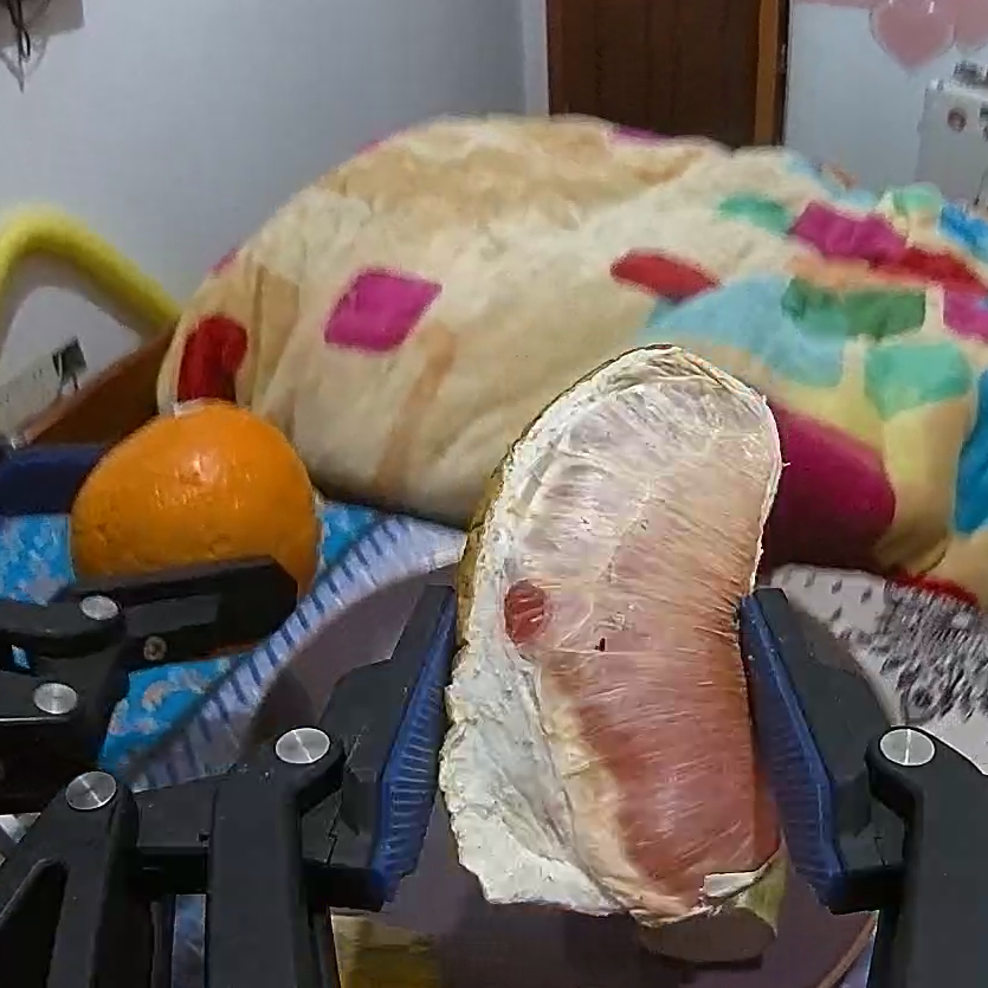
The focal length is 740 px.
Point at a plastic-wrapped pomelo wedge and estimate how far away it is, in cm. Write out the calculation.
Position in the image: (619, 640)
Opposite edges: (458, 634), (739, 635)
Apparent span = sqrt((739 - 458)^2 + (635 - 634)^2) = 281 px
True span ≈ 3.9 cm
Depth = focal length * true span / apparent span = 740 * 3.9 / 281 = 10.3 cm
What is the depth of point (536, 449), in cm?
11.1
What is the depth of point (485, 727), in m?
0.090
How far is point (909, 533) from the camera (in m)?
0.401
